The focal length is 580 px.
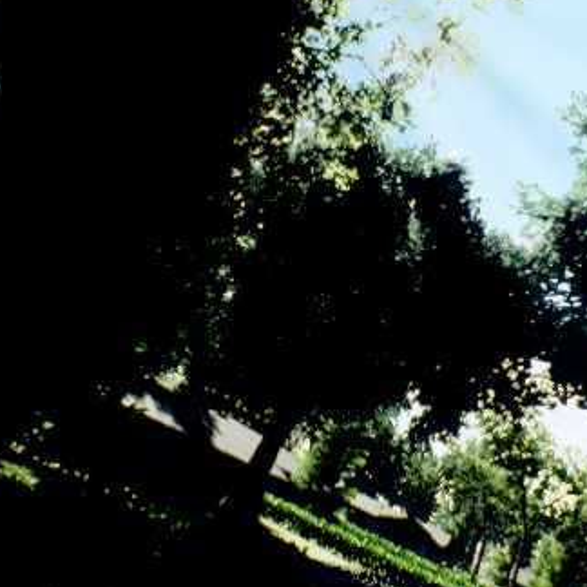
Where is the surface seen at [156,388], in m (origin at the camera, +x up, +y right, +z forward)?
(-6.74, -9.22, 42.85)

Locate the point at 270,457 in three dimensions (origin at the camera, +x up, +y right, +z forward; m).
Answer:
(-10.56, -1.14, 37.90)

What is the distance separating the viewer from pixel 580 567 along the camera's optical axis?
6127cm

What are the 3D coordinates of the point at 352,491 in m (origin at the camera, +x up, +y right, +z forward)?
(-23.65, 7.48, 68.65)

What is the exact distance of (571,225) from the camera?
2717cm

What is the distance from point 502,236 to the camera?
33.3 m

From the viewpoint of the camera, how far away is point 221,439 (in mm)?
44138

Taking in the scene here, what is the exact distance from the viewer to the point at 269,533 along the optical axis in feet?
70.2

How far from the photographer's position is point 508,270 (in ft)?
106

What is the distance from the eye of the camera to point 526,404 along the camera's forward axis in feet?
102

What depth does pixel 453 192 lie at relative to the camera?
113 feet

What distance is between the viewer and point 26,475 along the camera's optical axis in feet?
73.7
